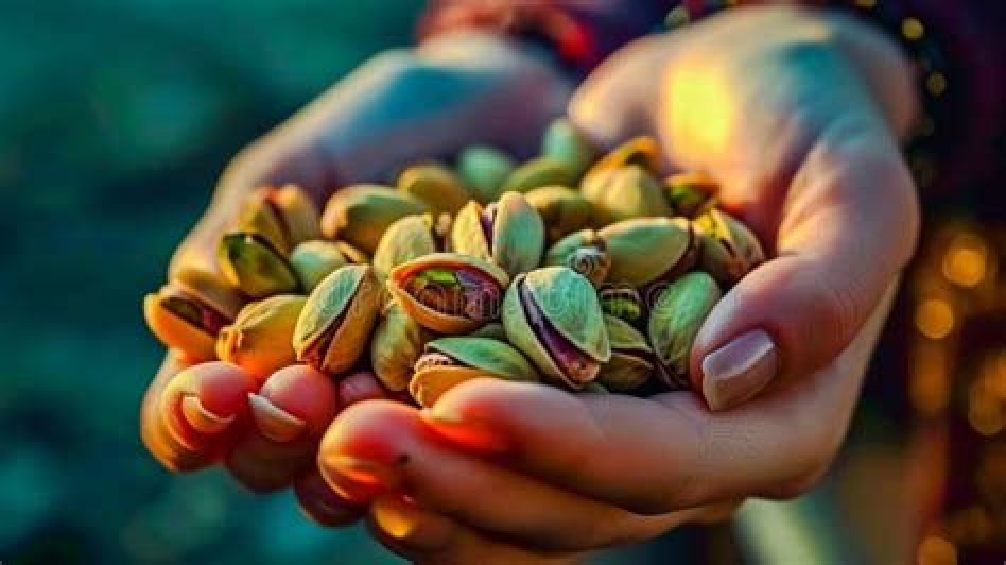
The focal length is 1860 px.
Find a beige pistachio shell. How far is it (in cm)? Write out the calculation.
Position in the image: (448, 292)
Edges: (387, 285), (501, 296)
Size in the image = √((501 − 387)² + (296 − 285)²) = 115 px
Real size ≈ 2.0 cm
Depth = focal length × real size / size in the image = 1860 × 2.0 / 115 = 32.3 cm
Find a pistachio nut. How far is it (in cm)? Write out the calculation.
Position in the image: (465, 366)
Edges: (412, 374), (527, 360)
Size in the image = √((527 − 412)² + (374 − 360)²) = 116 px
Real size ≈ 2.0 cm
Depth = focal length × real size / size in the image = 1860 × 2.0 / 116 = 32.1 cm
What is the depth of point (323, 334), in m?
0.329
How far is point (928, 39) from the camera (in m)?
0.430
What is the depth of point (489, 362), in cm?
31.5
